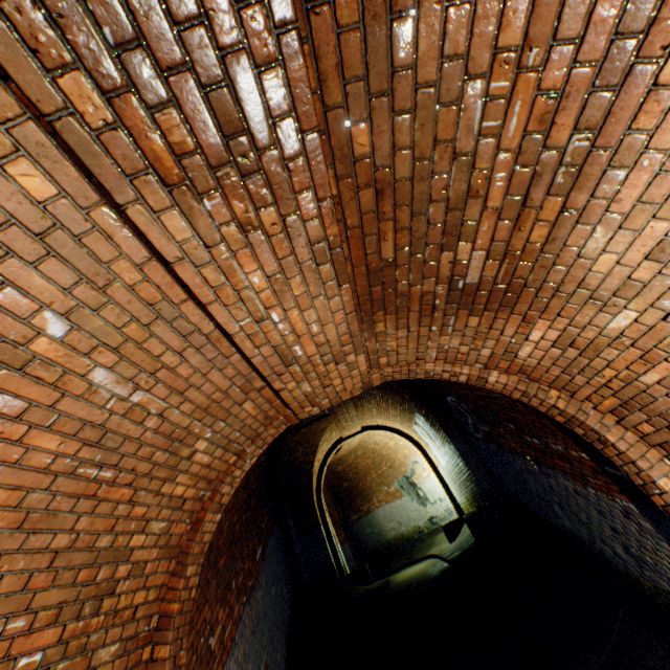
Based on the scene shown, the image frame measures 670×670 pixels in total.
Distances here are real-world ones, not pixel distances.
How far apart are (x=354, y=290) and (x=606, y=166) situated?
143cm

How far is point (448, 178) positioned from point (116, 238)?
155cm

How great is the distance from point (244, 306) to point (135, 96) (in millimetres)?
1038

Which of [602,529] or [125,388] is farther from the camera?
[602,529]

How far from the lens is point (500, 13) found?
1.13 meters

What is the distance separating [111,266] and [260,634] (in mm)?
5443

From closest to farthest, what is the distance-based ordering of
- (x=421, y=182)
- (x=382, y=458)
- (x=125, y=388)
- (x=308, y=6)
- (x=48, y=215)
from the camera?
(x=308, y=6) < (x=48, y=215) < (x=421, y=182) < (x=125, y=388) < (x=382, y=458)

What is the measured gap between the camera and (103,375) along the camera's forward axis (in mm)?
1740

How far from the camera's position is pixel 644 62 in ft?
3.81

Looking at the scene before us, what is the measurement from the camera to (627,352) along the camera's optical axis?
7.43ft

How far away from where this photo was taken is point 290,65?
1.11m

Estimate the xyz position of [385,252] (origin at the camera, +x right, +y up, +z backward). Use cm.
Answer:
(32, 51, -208)

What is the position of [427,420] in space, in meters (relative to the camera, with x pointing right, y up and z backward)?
(2.71, -2.49, -9.78)

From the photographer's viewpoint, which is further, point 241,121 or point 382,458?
point 382,458

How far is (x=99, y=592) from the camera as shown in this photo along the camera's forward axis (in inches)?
84.7

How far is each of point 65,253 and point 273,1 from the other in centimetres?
116

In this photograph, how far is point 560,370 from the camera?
2795mm

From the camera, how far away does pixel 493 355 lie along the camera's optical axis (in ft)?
9.95

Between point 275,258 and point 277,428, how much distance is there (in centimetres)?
223

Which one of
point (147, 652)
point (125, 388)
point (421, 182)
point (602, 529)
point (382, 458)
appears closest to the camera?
point (421, 182)

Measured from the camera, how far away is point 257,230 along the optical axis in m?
1.54

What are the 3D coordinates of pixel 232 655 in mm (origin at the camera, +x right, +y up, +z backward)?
(-1169, -3676, -3838)

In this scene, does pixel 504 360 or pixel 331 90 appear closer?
pixel 331 90
